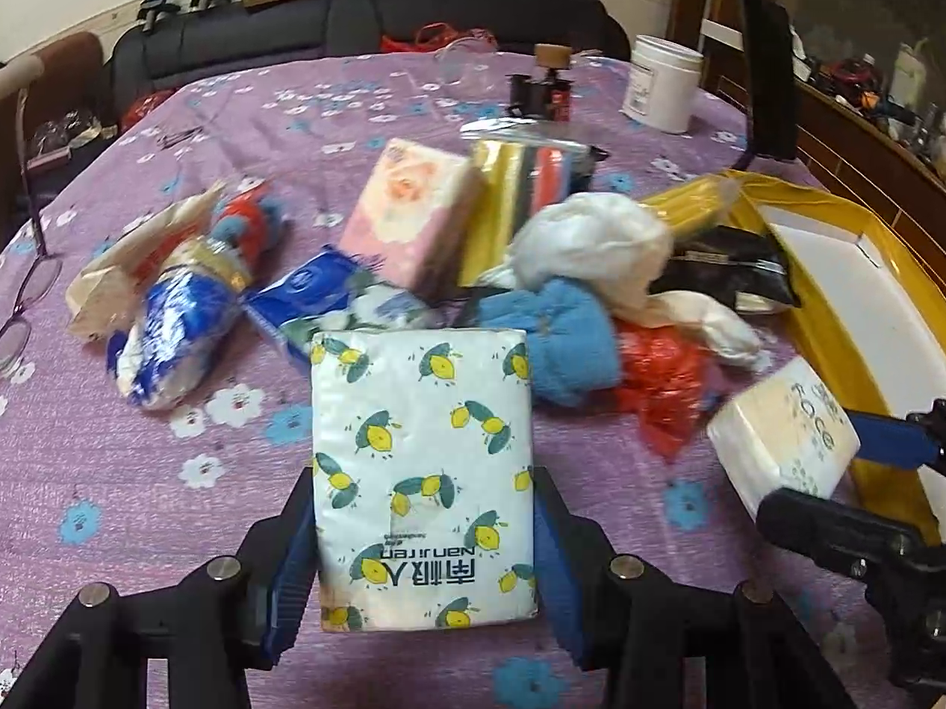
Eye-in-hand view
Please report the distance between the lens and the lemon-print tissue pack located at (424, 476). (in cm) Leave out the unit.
10.0
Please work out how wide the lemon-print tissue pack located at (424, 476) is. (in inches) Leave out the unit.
2.0
